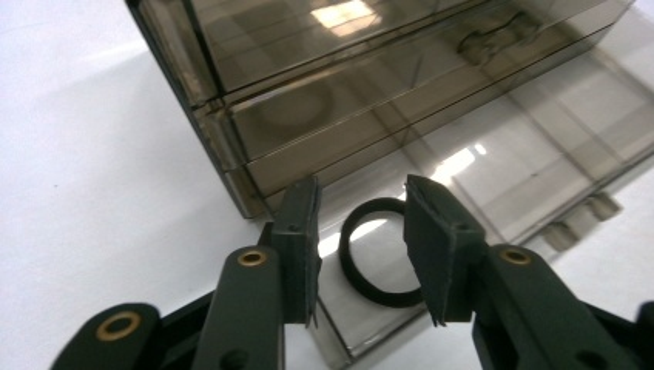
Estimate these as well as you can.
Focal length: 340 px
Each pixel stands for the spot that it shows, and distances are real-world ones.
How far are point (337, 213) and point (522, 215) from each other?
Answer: 0.086 metres
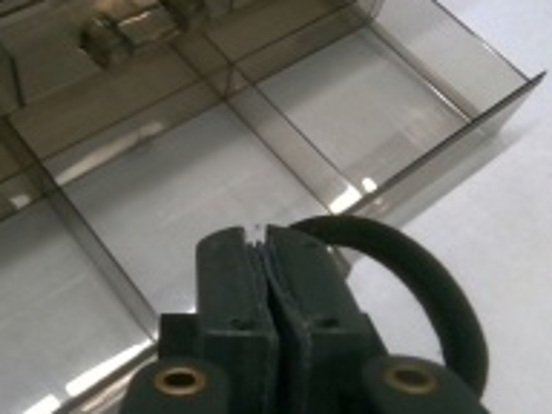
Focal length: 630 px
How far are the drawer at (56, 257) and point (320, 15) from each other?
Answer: 0.128 metres
